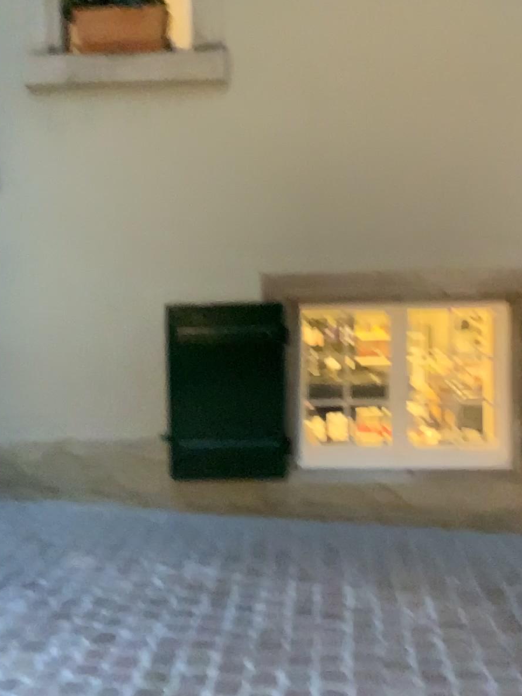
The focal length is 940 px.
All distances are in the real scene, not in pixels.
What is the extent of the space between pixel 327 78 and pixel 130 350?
155 centimetres

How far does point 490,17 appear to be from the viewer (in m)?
4.12

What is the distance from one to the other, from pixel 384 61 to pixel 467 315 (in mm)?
1233

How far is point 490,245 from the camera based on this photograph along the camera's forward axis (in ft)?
14.0

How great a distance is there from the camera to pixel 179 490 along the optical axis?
434cm

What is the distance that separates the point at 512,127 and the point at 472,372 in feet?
3.77

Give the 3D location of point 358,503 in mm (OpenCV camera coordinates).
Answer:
(450, 718, 4369)

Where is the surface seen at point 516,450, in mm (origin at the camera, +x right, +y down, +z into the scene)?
(1167, 469, 4324)

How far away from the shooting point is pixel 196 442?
4345 mm

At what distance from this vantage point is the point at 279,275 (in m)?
4.32

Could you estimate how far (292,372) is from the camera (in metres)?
4.55

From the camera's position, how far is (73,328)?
4.39 metres

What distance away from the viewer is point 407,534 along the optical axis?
4127mm

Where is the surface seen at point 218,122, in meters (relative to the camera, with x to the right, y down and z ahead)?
(-0.20, -1.04, 4.24)

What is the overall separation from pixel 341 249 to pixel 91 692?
2.34m

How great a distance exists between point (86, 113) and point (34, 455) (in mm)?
1621

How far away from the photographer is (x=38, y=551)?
367cm
